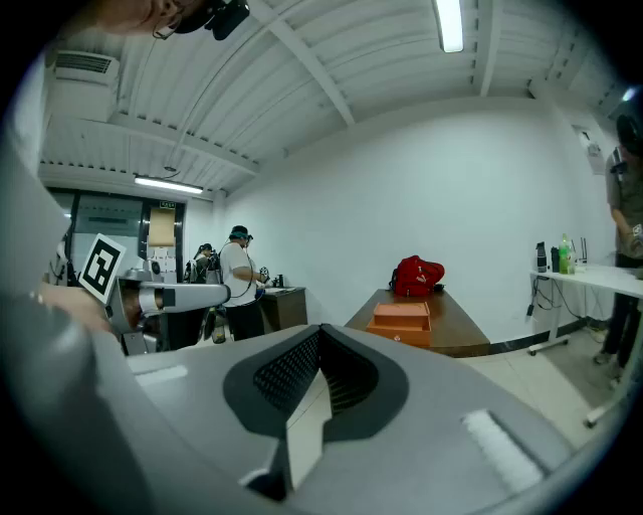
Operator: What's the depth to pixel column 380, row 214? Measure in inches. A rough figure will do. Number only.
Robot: 55
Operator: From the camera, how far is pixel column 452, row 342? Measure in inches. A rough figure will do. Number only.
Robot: 15
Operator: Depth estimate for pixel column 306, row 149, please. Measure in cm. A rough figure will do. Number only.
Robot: 188
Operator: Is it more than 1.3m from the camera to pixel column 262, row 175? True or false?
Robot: true
